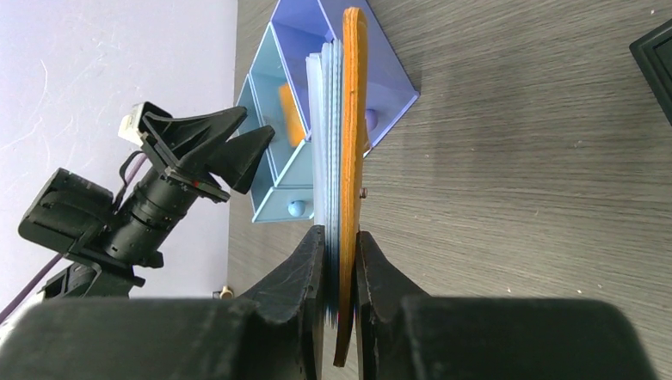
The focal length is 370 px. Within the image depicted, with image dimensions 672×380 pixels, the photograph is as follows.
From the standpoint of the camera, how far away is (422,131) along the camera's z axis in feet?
1.033

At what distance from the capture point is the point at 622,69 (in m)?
0.193

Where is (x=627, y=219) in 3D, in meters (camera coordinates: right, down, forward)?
(0.154, 0.016, 0.189)

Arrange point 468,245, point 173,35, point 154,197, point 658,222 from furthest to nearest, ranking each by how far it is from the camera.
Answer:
1. point 173,35
2. point 154,197
3. point 468,245
4. point 658,222

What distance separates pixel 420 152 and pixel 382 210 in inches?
2.76

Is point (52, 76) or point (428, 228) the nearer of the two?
point (428, 228)

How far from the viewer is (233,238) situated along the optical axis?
72.8 centimetres

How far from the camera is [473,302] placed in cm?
3.4

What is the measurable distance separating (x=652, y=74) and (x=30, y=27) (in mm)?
810

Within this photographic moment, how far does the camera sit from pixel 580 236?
0.208 m

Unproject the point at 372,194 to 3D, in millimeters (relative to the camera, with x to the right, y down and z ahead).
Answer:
(36, 5, 369)

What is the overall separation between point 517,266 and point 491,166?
0.230 ft

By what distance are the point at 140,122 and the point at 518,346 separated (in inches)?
17.79

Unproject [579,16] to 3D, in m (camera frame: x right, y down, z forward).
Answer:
(0.142, -0.101, 0.211)

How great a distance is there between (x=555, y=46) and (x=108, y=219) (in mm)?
407

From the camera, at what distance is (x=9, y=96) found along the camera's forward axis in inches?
24.11

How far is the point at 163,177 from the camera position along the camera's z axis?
0.363 m

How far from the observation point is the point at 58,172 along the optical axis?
355 millimetres

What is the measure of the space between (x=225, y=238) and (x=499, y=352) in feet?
2.746

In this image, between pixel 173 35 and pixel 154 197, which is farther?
pixel 173 35

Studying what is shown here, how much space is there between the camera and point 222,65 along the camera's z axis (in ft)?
2.563

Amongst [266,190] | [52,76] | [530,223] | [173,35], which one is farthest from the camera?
[173,35]

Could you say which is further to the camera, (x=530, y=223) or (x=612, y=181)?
(x=530, y=223)
